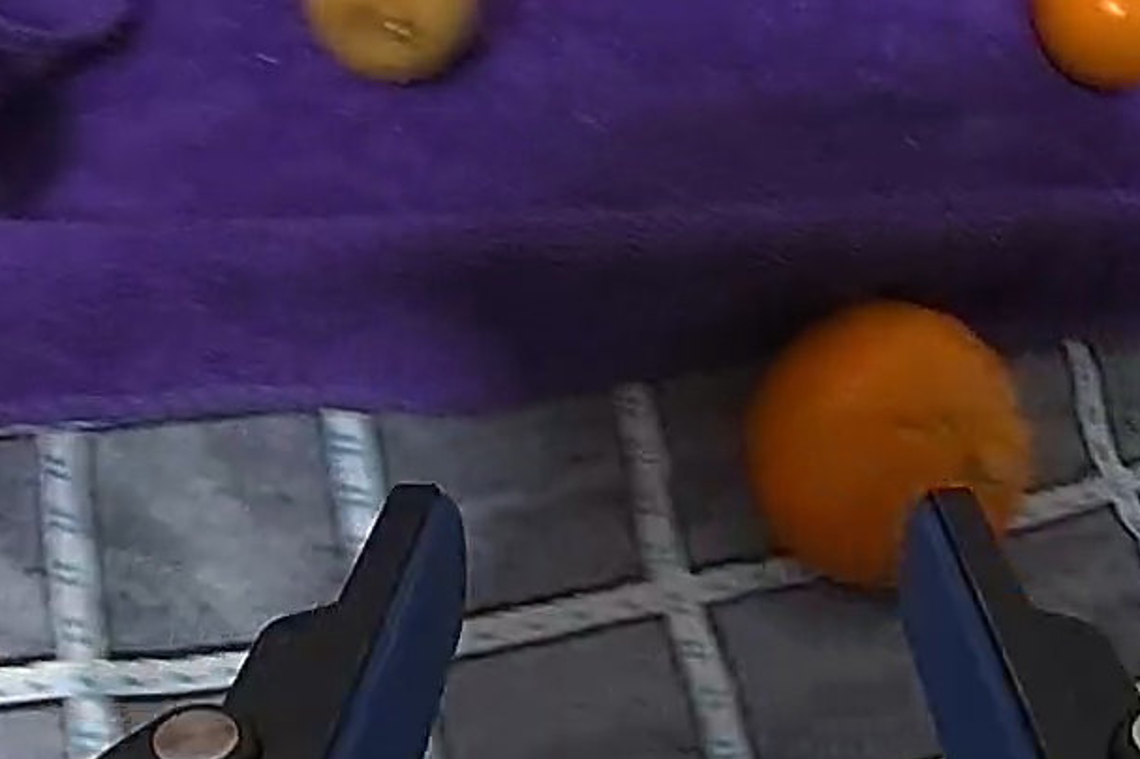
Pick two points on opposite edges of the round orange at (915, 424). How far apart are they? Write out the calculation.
Physical size ≈ 4.0 cm
Edges: (755, 503), (1009, 378)
Size in the image = √((1009 − 755)² + (503 − 378)²) = 283 px
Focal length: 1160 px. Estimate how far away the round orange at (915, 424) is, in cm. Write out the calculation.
Depth = focal length × physical size / size in the image = 1160 × 4.0 / 283 = 16.4 cm
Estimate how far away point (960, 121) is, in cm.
21.5
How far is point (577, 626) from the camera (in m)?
0.154
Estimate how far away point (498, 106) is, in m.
0.187
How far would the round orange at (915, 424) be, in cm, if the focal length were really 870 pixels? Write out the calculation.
Depth = focal length × physical size / size in the image = 870 × 4.0 / 283 = 12.3 cm
